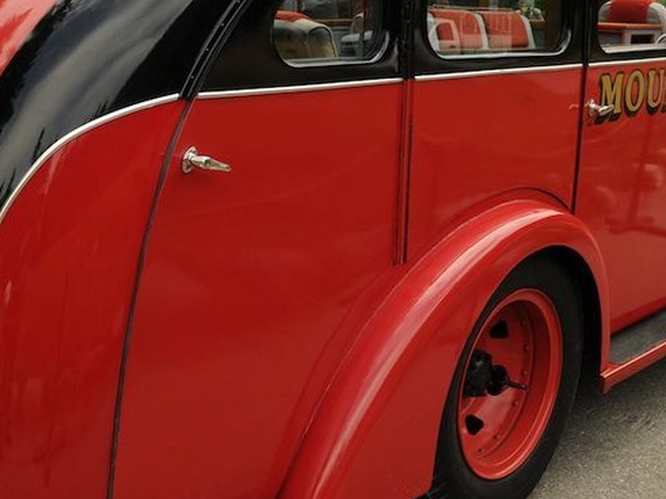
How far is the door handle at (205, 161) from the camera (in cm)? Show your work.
Edges: (179, 168), (232, 167)
True size ≈ 11.3 cm
Apparent size = √((232 − 179)² + (168 − 167)²) = 53 px
Focal length ≈ 980 px
Distance from the camera = focal length × true size ÷ apparent size = 980 × 11.3 ÷ 53 = 208.9 cm
